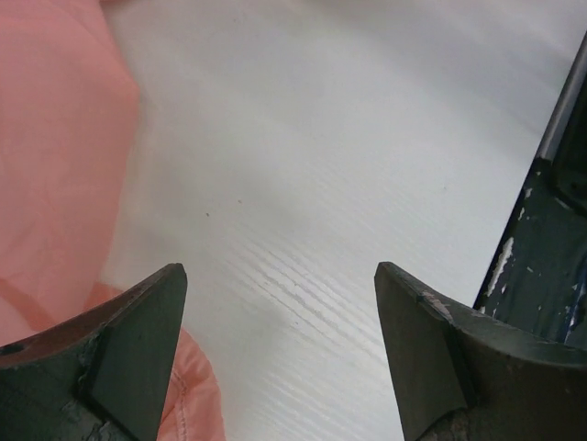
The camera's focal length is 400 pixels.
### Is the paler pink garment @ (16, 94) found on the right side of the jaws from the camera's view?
No.

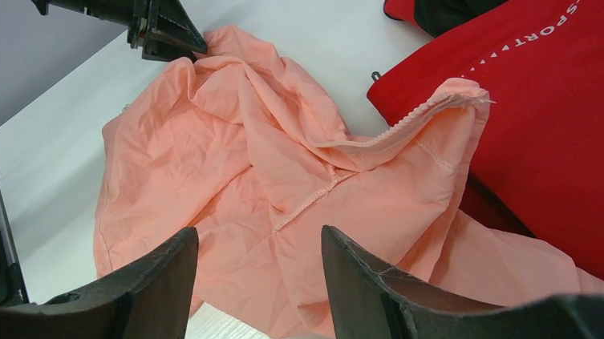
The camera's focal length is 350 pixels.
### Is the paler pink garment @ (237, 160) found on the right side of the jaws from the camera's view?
No.

